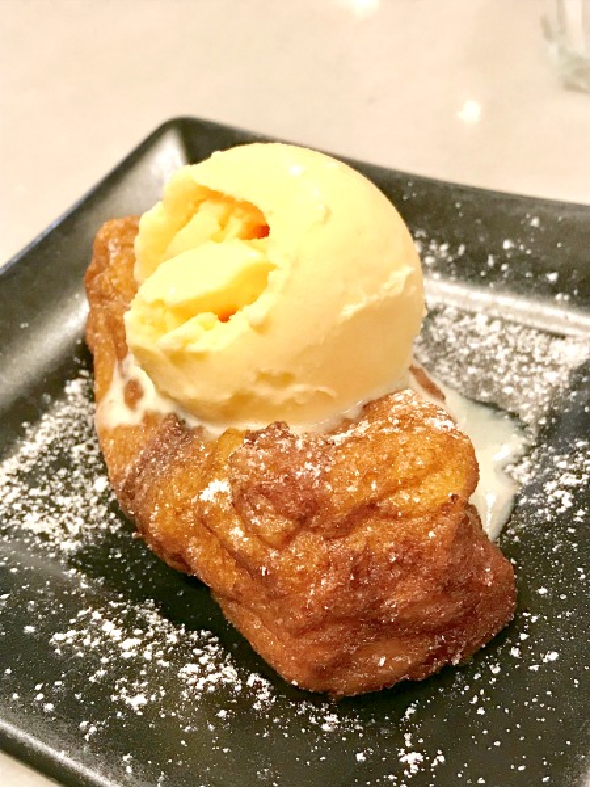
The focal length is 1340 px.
Q: Need depth of the caramelized crust at x=310, y=522 from the camera.
(A) 6.0 inches
(B) 3.7 inches
(C) 9.8 inches
A: C
Q: Estimate the camera's range to the ice cream scoop at x=274, y=290.
(A) 10.4 inches
(B) 24.4 inches
(C) 15.9 inches
A: A
Q: What's the range from the camera to the dessert at x=291, y=420?
(A) 47.0 inches
(B) 22.6 inches
(C) 10.8 inches
(D) 5.2 inches
A: C
Q: how far between the dessert at x=291, y=420 and the ice cream scoop at x=274, y=290
(A) 1.1 inches
(B) 0.5 inches
A: A
Q: the camera and the surface at x=483, y=560 less than 20 inches apart?
(A) Yes
(B) No
A: A
Q: In the actual world, the caramelized crust at x=310, y=522 is how far from the surface at x=483, y=560?
(A) 1.3 inches
(B) 0.7 inches
A: A
Q: Give me the direct distance from the surface at x=455, y=613 to the surface at x=192, y=354.
(A) 5.0 inches
(B) 2.8 inches
(C) 8.8 inches
(D) 15.6 inches
A: B
Q: More than 13 inches between the camera and the surface at x=320, y=601?
(A) No
(B) Yes
A: A
